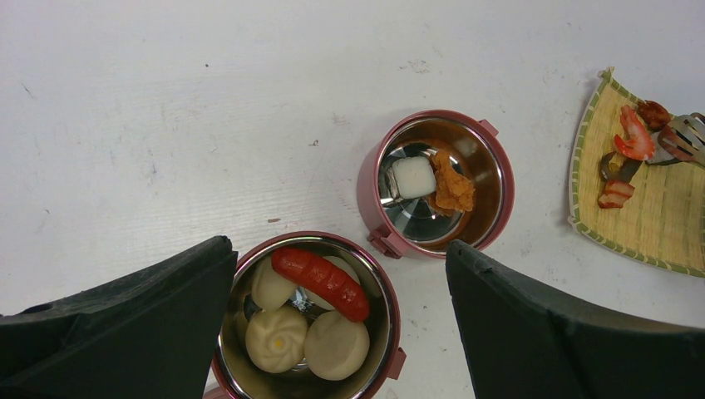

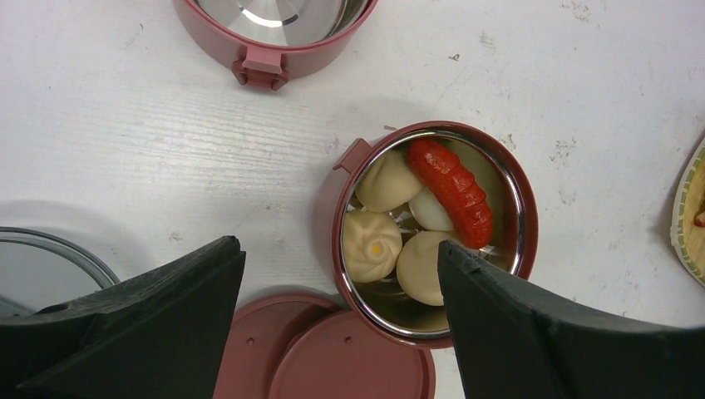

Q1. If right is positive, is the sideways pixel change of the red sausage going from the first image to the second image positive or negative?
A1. Positive

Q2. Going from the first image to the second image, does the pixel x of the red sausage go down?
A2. No

